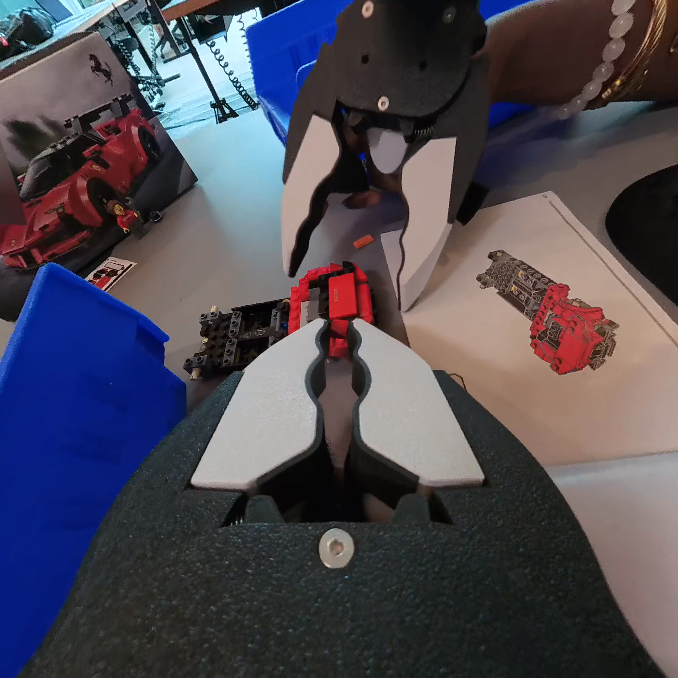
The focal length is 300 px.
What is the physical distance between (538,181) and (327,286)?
18.6 cm

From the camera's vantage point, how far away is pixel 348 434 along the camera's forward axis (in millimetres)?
160

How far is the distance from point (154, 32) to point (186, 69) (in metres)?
0.928

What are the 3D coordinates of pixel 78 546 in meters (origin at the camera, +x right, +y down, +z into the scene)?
(-0.082, 0.066, 0.092)

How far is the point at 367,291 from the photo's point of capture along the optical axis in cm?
18.2

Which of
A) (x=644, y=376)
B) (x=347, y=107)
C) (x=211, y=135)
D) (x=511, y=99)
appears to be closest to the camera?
(x=644, y=376)

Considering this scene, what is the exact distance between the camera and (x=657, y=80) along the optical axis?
0.206 meters

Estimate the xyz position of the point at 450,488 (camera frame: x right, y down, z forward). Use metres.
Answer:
(0.024, 0.032, 0.063)

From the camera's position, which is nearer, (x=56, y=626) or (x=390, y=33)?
(x=56, y=626)

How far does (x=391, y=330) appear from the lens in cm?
19.0

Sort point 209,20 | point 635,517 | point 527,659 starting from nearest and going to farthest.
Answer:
point 527,659, point 635,517, point 209,20

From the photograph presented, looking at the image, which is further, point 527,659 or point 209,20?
point 209,20

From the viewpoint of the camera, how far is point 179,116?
295.8 centimetres

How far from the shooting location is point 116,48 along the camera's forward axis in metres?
2.879

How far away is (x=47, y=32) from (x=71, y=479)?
3471 mm

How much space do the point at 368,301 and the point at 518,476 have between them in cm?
12.7

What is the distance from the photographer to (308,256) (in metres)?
0.252

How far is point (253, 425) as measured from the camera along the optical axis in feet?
0.250

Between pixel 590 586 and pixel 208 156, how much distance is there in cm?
54.4

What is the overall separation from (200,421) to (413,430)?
2.20 inches

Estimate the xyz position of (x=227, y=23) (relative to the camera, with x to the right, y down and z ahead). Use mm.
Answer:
(-483, -1367, 1303)

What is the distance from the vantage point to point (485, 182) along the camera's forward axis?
24.5 centimetres

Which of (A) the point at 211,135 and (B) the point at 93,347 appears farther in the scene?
(A) the point at 211,135
